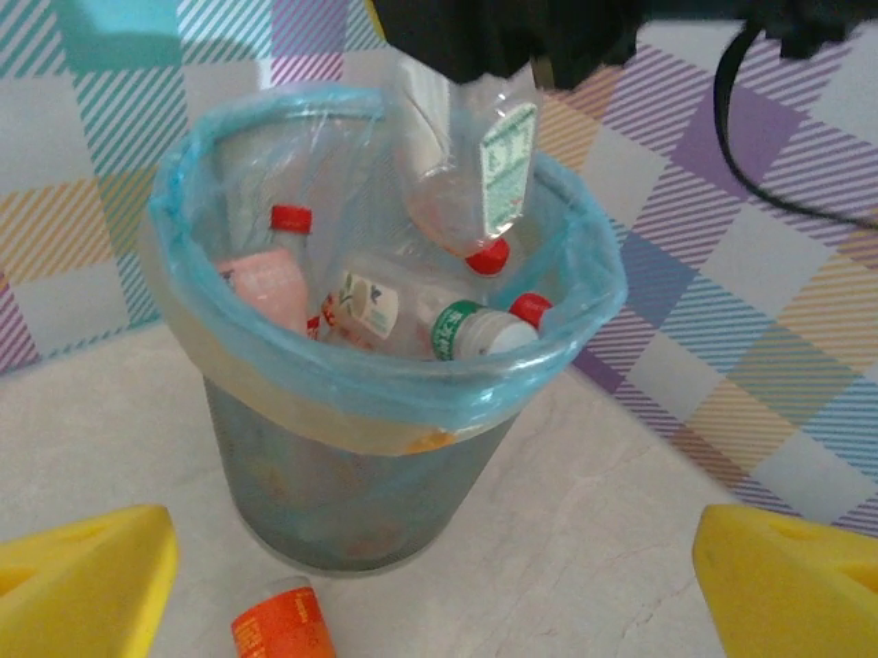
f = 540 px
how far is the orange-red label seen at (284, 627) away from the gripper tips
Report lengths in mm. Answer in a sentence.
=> The gap is 309 millimeters.
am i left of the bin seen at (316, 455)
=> no
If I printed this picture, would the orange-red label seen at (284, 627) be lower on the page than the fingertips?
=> Yes.
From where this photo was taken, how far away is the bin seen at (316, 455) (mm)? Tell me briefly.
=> 301 millimeters or so.
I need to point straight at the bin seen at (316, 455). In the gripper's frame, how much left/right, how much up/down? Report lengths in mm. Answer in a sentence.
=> The gripper should go 65 millimeters to the left and 123 millimeters down.
